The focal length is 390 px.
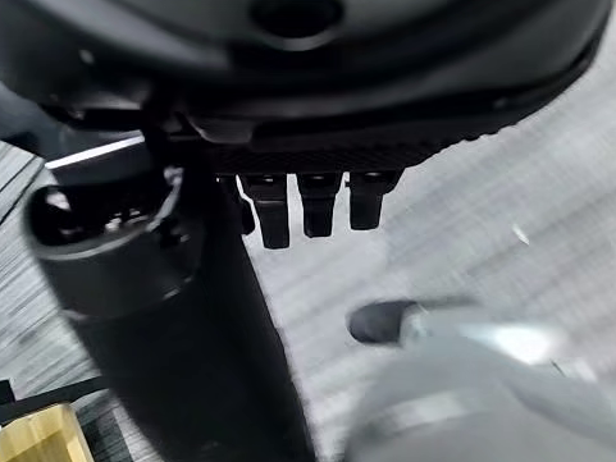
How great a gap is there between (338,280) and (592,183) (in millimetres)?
358

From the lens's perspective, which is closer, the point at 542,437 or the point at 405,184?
the point at 542,437

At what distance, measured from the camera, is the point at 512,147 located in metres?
0.576

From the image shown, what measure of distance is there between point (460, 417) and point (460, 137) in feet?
0.308

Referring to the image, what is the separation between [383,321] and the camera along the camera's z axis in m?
0.585

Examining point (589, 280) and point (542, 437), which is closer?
point (542, 437)

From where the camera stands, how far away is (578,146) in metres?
0.558

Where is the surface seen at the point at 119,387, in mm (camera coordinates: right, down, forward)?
(-32, 26, 62)

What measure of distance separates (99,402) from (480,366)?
2.647 feet

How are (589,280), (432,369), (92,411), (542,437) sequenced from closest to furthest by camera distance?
(542,437), (432,369), (589,280), (92,411)

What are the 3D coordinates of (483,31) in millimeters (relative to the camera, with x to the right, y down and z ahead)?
(20, -23, 49)

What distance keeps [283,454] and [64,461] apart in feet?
2.525

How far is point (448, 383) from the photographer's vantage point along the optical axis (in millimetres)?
142

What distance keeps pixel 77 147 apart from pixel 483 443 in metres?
0.120

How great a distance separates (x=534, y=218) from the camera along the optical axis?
0.558 m

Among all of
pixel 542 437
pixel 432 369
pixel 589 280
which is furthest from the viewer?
pixel 589 280

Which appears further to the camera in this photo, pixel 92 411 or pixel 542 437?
pixel 92 411

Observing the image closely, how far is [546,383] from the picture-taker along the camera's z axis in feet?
0.475

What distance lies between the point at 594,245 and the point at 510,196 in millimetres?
119

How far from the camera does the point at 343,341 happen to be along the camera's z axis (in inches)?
23.74

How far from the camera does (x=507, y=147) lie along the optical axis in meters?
0.578

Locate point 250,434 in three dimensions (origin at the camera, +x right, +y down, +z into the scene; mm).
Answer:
(-11, 39, 72)

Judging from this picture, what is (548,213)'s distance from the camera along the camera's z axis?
1.823 feet
